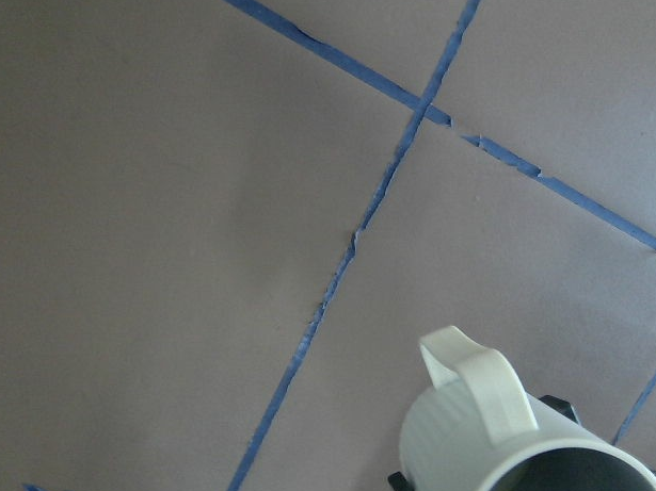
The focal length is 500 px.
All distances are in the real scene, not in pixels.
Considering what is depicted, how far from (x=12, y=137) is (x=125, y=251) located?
0.326 feet

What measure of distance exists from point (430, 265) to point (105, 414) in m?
0.286

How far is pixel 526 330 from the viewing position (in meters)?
0.466

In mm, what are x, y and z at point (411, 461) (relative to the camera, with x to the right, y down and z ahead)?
(40, 104, 237)

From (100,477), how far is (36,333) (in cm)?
13.5

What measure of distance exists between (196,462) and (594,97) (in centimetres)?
45.3

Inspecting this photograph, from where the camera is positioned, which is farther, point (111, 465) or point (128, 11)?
point (111, 465)

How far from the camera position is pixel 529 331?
468 mm

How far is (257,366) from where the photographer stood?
1.330 ft

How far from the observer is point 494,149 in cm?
40.3

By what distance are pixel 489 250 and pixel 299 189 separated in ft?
0.583

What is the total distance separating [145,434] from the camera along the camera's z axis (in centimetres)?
39.8

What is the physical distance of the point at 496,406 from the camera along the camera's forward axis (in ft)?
0.667

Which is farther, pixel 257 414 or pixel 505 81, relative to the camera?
pixel 257 414

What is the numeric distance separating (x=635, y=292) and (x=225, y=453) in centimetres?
41.8

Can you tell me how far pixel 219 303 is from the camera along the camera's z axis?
0.382 m

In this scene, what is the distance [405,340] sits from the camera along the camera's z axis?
43.5cm

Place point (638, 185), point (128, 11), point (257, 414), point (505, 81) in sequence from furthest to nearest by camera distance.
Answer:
point (638, 185), point (257, 414), point (505, 81), point (128, 11)

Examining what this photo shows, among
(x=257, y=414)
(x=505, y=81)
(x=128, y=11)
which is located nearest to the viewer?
(x=128, y=11)

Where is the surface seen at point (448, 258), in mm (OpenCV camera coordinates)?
(103, 11, 422)

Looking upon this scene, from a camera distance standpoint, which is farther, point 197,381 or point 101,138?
point 197,381

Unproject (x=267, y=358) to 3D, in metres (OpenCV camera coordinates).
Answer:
(-0.050, 0.093, 0.405)

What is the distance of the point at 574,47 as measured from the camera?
0.394 m
